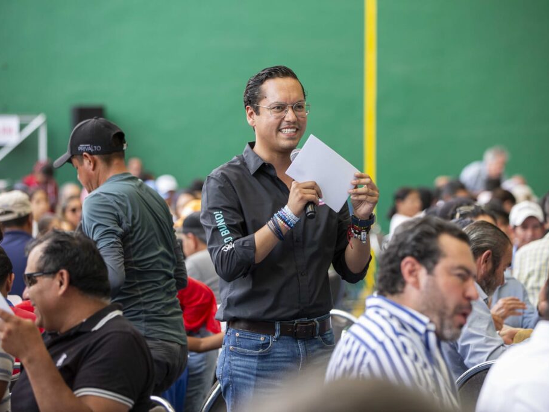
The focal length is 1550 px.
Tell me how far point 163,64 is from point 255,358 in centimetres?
2014

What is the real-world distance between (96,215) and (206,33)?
19124mm

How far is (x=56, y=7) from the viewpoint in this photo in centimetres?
2479

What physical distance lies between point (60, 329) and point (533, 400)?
1.80m

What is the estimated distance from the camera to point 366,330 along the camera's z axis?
3.99 meters

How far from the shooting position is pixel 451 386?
4086 millimetres

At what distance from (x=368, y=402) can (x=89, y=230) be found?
4.34 meters

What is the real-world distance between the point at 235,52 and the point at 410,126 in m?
3.08

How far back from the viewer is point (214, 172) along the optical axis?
216 inches

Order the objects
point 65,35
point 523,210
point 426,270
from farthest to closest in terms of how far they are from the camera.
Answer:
1. point 65,35
2. point 523,210
3. point 426,270

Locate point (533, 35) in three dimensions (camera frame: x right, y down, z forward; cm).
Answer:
(424, -279, 2533)

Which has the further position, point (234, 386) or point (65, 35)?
point (65, 35)

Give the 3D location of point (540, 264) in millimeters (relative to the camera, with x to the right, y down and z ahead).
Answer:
(1607, 353, 9323)

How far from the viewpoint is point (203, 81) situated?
25135 mm

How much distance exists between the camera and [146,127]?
992 inches

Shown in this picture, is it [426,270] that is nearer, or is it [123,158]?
[426,270]

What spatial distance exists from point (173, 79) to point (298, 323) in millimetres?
20021

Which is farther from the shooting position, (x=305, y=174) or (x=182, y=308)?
(x=182, y=308)

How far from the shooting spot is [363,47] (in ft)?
82.4

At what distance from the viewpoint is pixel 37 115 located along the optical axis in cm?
2505

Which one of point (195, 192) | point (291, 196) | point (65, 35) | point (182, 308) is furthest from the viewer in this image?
point (65, 35)

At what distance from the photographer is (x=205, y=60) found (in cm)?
2512

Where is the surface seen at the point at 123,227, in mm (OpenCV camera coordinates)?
(-600, 86, 6165)
